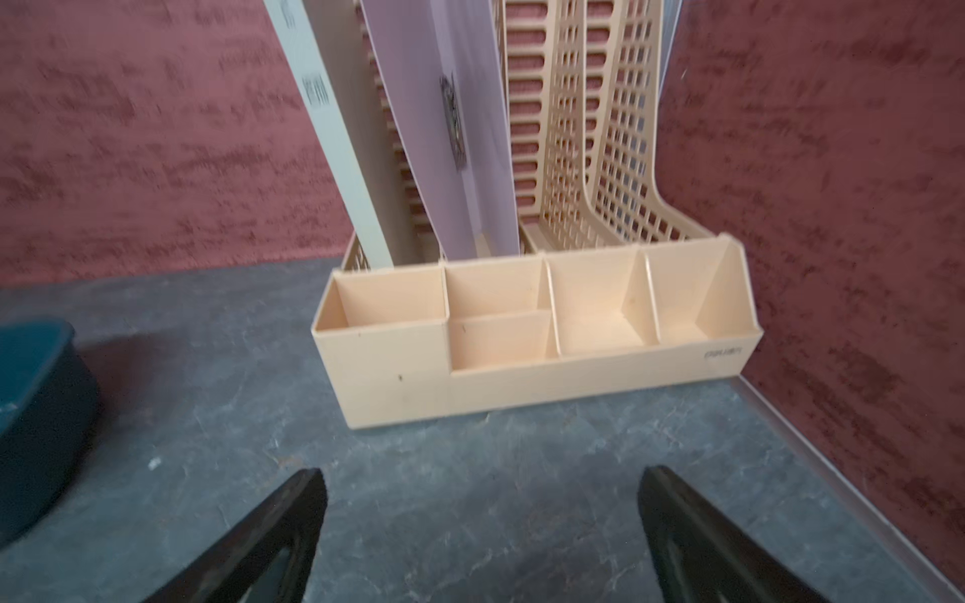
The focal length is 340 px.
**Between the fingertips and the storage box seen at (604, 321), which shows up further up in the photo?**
The storage box seen at (604, 321).

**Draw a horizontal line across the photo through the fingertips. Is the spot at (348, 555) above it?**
No.

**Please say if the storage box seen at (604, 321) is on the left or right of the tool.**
Right.

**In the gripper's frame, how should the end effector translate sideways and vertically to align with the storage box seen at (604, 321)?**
Right 11.5 centimeters, then down 6.9 centimeters.

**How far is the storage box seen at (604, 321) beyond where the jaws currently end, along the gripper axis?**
20.3 centimeters.

